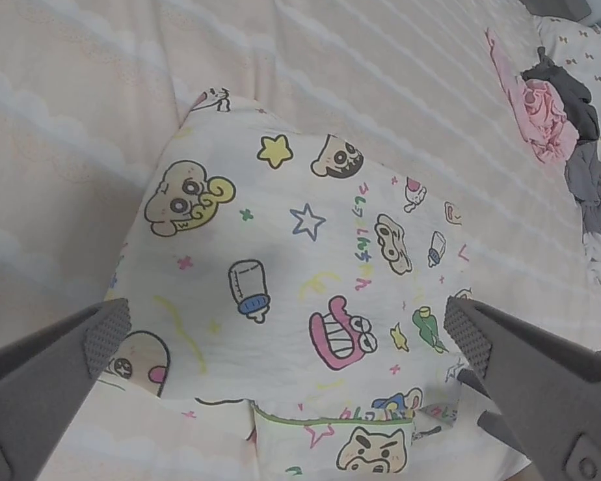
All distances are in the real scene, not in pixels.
Q: What's the straight distance from the spot at pixel (522,198) over to the spot at pixel (336,247)? Reply in plain English.
A: My estimate is 483 millimeters.
Q: the depth at the spot at pixel (427,4)? Reply in plain English.
A: Roughly 479 millimeters.
Q: Tell me: the spot at pixel (336,247) or the spot at pixel (558,245), which is nearer the camera? Reply in plain English.
A: Looks like the spot at pixel (336,247).
Q: Depth estimate for the spot at pixel (162,321), please. Reply in plain English.
A: 166 millimeters or so.
Q: The spot at pixel (25,157) — depth? Reply in plain English.
A: 156 millimeters, roughly.
Q: Which of the two, the spot at pixel (522,198) or the spot at pixel (163,430), is further from the camera? Reply in plain English.
A: the spot at pixel (522,198)
